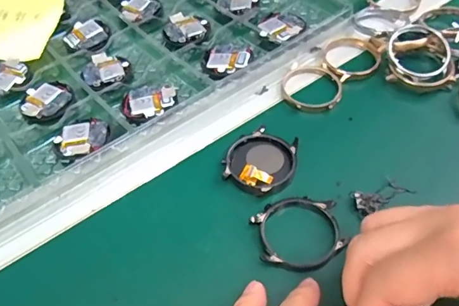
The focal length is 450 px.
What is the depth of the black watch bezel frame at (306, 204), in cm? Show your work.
Opposite edges: (260, 239), (349, 239)
Actual span ≈ 5.3 cm
Apparent span = 349 - 260 = 89 px
Distance = focal length * actual span / apparent span = 450 * 5.3 / 89 = 26.8 cm
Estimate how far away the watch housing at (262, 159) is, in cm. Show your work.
Opposite edges: (221, 160), (296, 160)
Actual span ≈ 5.0 cm
Apparent span = 296 - 221 = 75 px
Distance = focal length * actual span / apparent span = 450 * 5.0 / 75 = 30.0 cm
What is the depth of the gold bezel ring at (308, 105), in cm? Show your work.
Opposite edges: (280, 88), (342, 88)
Actual span ≈ 4.7 cm
Apparent span = 342 - 280 = 62 px
Distance = focal length * actual span / apparent span = 450 * 4.7 / 62 = 34.1 cm
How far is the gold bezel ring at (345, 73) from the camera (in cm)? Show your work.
Opposite edges: (323, 59), (381, 59)
Actual span ≈ 4.7 cm
Apparent span = 381 - 323 = 58 px
Distance = focal length * actual span / apparent span = 450 * 4.7 / 58 = 36.5 cm
